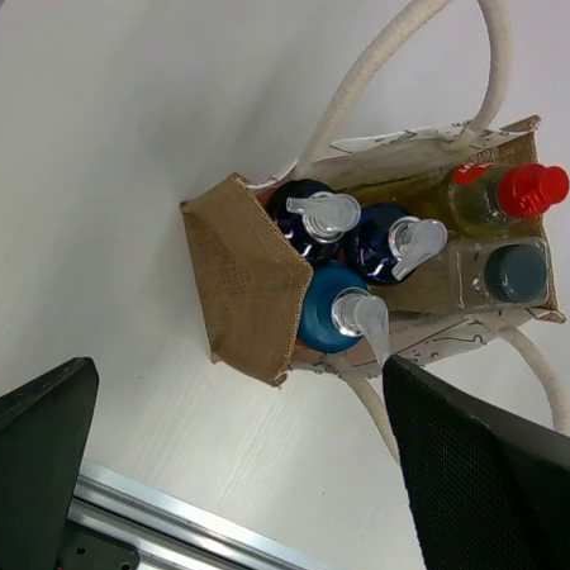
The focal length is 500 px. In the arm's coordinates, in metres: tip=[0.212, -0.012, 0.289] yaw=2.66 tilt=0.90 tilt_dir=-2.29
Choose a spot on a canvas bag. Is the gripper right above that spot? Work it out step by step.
Canvas bag: at (252, 278)
Going straight down, the gripper lands at: (147, 326)
Offset right in the image ≈ 0.067 m
Offset up in the image ≈ 0.037 m
Image right, in the arm's axes = (cos(yaw), sin(yaw)) = (cos(2.66), sin(2.66)) = (-0.886, 0.463)
Image up, in the arm's axes = (-sin(yaw), cos(yaw)) = (-0.463, -0.886)
Move = offset right * image right + offset up * image up = 0.067 * (-0.886, 0.463) + 0.037 * (-0.463, -0.886) = (-0.076, -0.002) m
Target = tip + move = (0.212, -0.012) + (-0.076, -0.002) = (0.136, -0.014) m
Distance to move = sqrt((-0.076)^2 + (-0.002)^2) = 0.076 m
Lined up (within 0.02 m)? 0.076 >= 0.02, so no
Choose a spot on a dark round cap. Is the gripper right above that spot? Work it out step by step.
Dark round cap: at (517, 272)
Going straight down, the gripper lands at: (147, 326)
Offset right in the image ≈ 0.197 m
Offset up in the image ≈ 0.037 m
Image right, in the arm's axes = (cos(yaw), sin(yaw)) = (cos(2.66), sin(2.66)) = (-0.886, 0.463)
Image up, in the arm's axes = (-sin(yaw), cos(yaw)) = (-0.463, -0.886)
Move = offset right * image right + offset up * image up = 0.197 * (-0.886, 0.463) + 0.037 * (-0.463, -0.886) = (-0.192, 0.058) m
Target = tip + move = (0.212, -0.012) + (-0.192, 0.058) = (0.020, 0.046) m
Distance to move = sqrt((-0.192)^2 + 0.058^2) = 0.201 m
Lined up (within 0.02 m)? 0.201 >= 0.02, so no
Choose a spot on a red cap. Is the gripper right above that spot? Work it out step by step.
Red cap: at (533, 186)
Going straight down, the gripper lands at: (147, 326)
Offset right in the image ≈ 0.185 m
Offset up in the image ≈ 0.081 m
Image right, in the arm's axes = (cos(yaw), sin(yaw)) = (cos(2.66), sin(2.66)) = (-0.886, 0.463)
Image up, in the arm's axes = (-sin(yaw), cos(yaw)) = (-0.463, -0.886)
Move = offset right * image right + offset up * image up = 0.185 * (-0.886, 0.463) + 0.081 * (-0.463, -0.886) = (-0.201, 0.014) m
Target = tip + move = (0.212, -0.012) + (-0.201, 0.014) = (0.011, 0.002) m
Distance to move = sqrt((-0.201)^2 + 0.014^2) = 0.201 m
Lined up (within 0.02 m)? 0.201 >= 0.02, so no
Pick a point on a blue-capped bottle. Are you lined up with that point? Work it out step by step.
Blue-capped bottle: at (393, 241)
Going straight down, the gripper lands at: (147, 326)
Offset right in the image ≈ 0.127 m
Offset up in the image ≈ 0.055 m
Image right, in the arm's axes = (cos(yaw), sin(yaw)) = (cos(2.66), sin(2.66)) = (-0.886, 0.463)
Image up, in the arm's axes = (-sin(yaw), cos(yaw)) = (-0.463, -0.886)
Move = offset right * image right + offset up * image up = 0.127 * (-0.886, 0.463) + 0.055 * (-0.463, -0.886) = (-0.138, 0.010) m
Target = tip + move = (0.212, -0.012) + (-0.138, 0.010) = (0.074, -0.002) m
Distance to move = sqrt((-0.138)^2 + 0.010^2) = 0.138 m
Lined up (within 0.02 m)? 0.138 >= 0.02, so no
